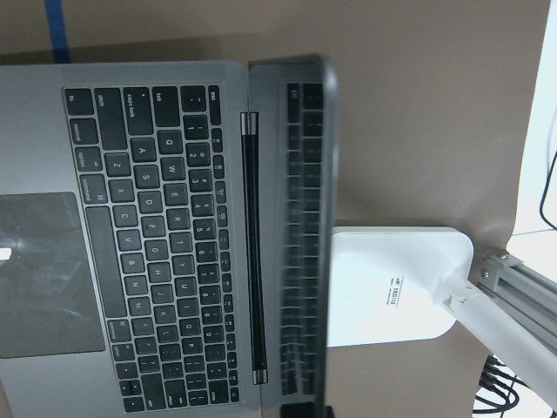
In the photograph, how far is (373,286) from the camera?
38.1 centimetres

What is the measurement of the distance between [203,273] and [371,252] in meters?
0.153

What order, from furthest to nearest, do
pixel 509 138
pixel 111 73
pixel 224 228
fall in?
pixel 509 138, pixel 224 228, pixel 111 73

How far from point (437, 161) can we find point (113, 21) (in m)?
0.284

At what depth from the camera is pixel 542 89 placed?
1.221 feet

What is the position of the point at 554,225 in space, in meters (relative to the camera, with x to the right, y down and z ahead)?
(0.299, 0.016, 0.435)

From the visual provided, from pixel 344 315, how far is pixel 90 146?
0.264 m

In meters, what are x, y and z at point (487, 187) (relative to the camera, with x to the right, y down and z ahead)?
(0.202, -0.022, 0.389)

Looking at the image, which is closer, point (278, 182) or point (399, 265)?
point (278, 182)

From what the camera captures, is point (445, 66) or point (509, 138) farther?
point (509, 138)

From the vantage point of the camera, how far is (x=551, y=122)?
38.7 cm

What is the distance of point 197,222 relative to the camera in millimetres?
302

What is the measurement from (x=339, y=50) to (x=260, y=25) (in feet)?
0.211

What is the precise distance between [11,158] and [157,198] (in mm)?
95

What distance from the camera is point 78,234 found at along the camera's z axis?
0.946 ft

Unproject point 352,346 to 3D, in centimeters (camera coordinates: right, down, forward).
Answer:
(7.5, 13.9, 41.5)

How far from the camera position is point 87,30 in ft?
0.876

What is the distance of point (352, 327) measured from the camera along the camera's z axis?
0.395 m

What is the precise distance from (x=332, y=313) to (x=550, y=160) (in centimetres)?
26.7

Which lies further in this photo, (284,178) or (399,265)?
(399,265)

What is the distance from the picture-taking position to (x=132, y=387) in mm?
341

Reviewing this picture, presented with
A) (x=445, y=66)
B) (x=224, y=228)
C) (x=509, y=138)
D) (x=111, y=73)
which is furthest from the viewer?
(x=509, y=138)

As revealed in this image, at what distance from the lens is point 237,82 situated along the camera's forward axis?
0.918 ft
